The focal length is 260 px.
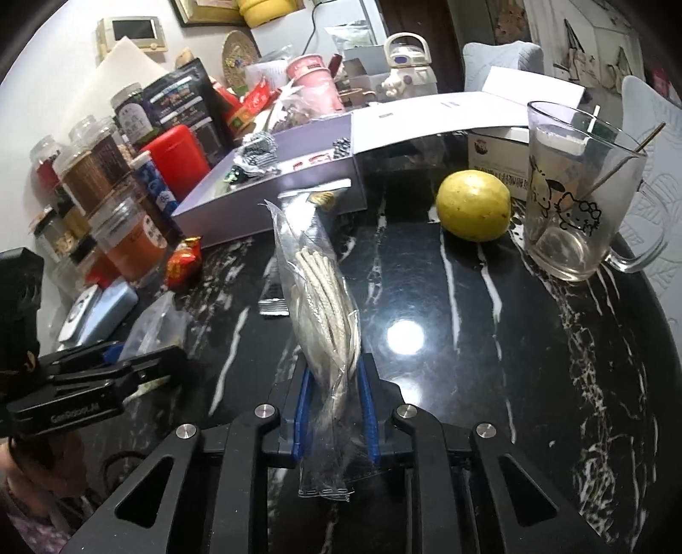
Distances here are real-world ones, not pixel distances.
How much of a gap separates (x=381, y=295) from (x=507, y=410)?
11.0 centimetres

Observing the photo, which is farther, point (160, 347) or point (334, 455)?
point (160, 347)

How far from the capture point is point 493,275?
160 mm

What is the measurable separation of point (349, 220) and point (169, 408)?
9.03 inches

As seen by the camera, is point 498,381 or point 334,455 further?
point 498,381

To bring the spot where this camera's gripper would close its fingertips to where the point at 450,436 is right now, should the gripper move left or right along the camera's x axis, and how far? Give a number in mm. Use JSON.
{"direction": "right", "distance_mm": 33}

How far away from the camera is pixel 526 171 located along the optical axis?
17.6 cm

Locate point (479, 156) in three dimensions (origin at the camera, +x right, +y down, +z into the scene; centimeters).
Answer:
(14.1, -13.2, 20.5)

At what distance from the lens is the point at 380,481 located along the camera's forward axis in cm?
10.2

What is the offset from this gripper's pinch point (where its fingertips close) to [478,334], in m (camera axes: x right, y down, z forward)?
(0.083, -0.011, 0.008)

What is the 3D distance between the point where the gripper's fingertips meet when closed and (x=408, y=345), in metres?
0.046

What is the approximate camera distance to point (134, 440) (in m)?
0.143

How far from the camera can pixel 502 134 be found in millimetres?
168

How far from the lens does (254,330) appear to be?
188mm

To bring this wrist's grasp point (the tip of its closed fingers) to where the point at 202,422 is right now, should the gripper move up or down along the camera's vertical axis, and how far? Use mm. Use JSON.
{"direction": "down", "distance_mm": 53}

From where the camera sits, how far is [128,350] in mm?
148

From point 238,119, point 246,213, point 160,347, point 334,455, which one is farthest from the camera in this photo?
point 238,119

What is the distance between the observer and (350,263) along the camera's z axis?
0.206 meters

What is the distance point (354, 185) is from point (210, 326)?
179 millimetres

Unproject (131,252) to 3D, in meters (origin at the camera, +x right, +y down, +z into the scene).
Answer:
(-0.257, -0.048, 0.254)

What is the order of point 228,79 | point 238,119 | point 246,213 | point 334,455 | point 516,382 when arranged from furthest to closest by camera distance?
1. point 228,79
2. point 238,119
3. point 246,213
4. point 516,382
5. point 334,455

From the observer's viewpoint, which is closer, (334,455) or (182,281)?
(334,455)

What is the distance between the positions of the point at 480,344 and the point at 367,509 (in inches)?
4.27

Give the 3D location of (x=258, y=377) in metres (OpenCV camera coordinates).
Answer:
(-0.050, 0.057, 0.160)

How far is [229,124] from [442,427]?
0.533 meters

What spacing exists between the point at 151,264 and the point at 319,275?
0.969 feet

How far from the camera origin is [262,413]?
0.241 feet
